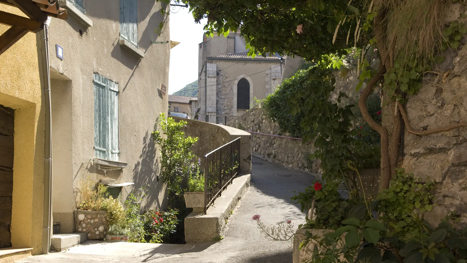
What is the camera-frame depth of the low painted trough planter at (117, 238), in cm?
537.1
